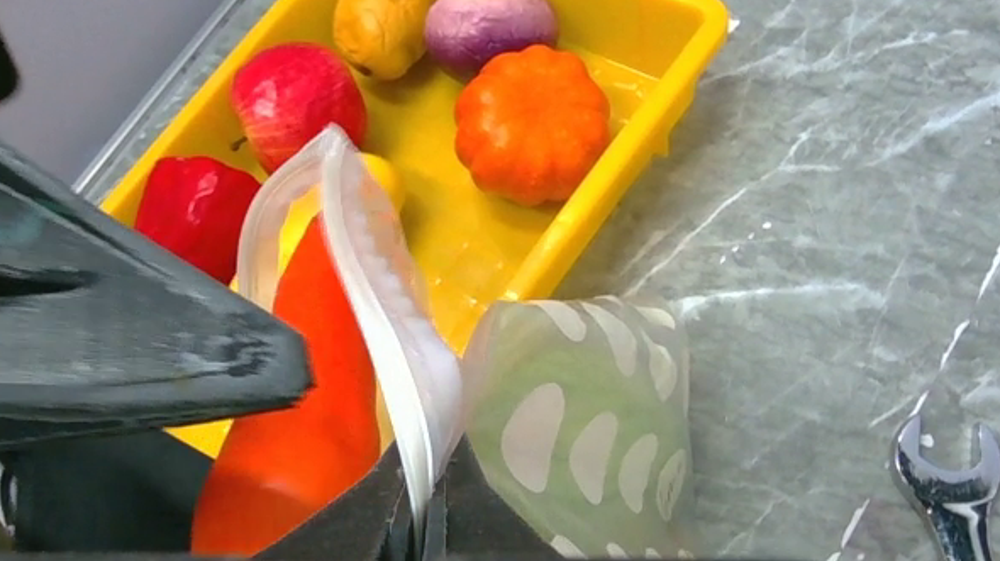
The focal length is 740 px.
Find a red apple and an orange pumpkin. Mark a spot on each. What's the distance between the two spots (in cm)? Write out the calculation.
Red apple: at (297, 97), depth ≈ 39.7 cm
Orange pumpkin: at (531, 109), depth ≈ 36.7 cm
Gap in the image plane ≈ 12.5 cm
Depth gap = 39.7 - 36.7 = 3.0 cm
Total distance = √(gap in the image plane² + depth gap²) = √(12.5² + 3.0²) = 12.9 cm
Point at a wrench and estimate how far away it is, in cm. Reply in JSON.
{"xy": [950, 495], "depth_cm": 31.0}
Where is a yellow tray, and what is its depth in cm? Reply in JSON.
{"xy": [495, 249], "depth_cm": 41.3}
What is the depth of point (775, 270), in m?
0.37
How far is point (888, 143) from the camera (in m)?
0.38
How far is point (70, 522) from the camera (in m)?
0.18
